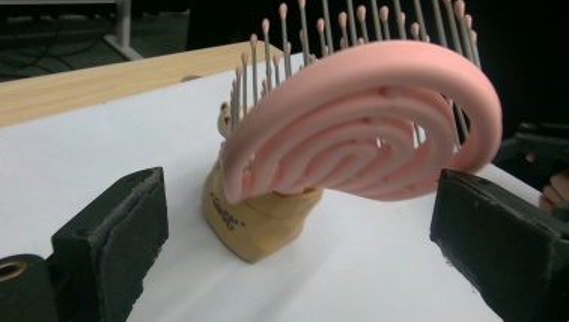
* **3D distance between point (331, 223) and point (24, 59) (millimetres):** 1715
* **distant one of point (24, 59), point (566, 133):** point (24, 59)
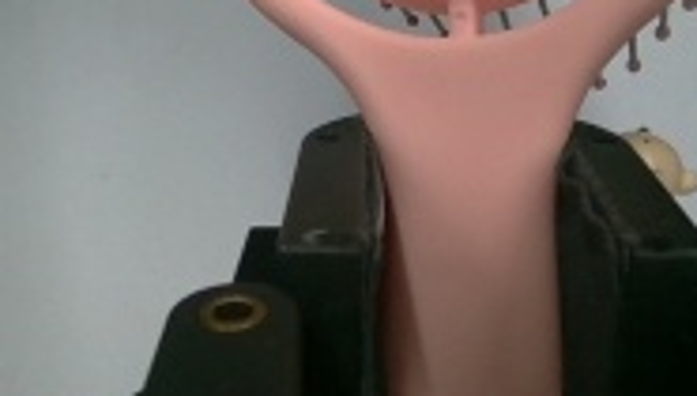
* **3D distance between point (649, 363) and point (518, 213) (millimetres):** 18
* **distant one of point (612, 360), point (58, 9):** point (58, 9)
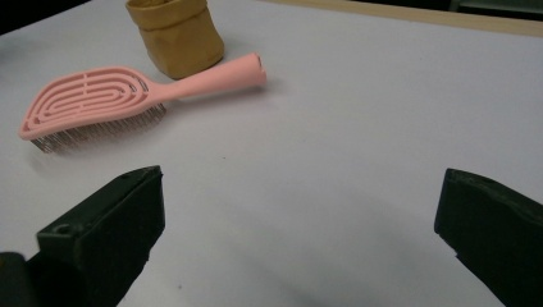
* **3D distance between point (263, 271) and point (76, 79) (millimetres):** 248
* **distant one of point (50, 206), point (76, 79):** point (76, 79)
